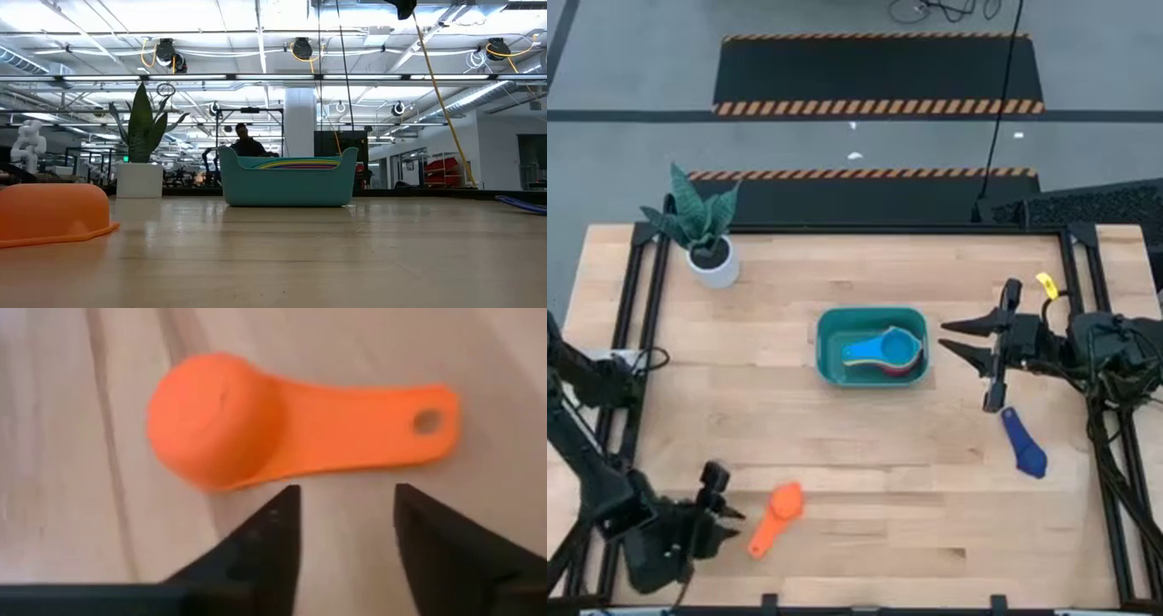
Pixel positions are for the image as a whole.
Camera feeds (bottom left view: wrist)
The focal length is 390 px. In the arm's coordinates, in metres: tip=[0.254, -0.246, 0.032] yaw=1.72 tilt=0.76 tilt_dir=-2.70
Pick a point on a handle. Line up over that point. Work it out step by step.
Handle: at (370, 429)
Spot straight below the gripper: (372, 531)
Offset right in the picture: about 0.003 m
Offset up in the picture: about 0.039 m
Picture right, in the arm's axes = (cos(yaw), sin(yaw)) = (cos(1.72), sin(1.72)) = (-0.149, 0.989)
Picture up, in the arm's axes = (-sin(yaw), cos(yaw)) = (-0.989, -0.149)
Move = offset right * picture right + offset up * picture up = 0.003 * (-0.149, 0.989) + 0.039 * (-0.989, -0.149) = (-0.039, -0.003) m
New position = tip + move = (0.254, -0.246) + (-0.039, -0.003) = (0.215, -0.249) m
Distance to move = sqrt((-0.039)^2 + (-0.003)^2) = 0.039 m
Lined up before the move (within 0.02 m)? 0.039 >= 0.02, so no
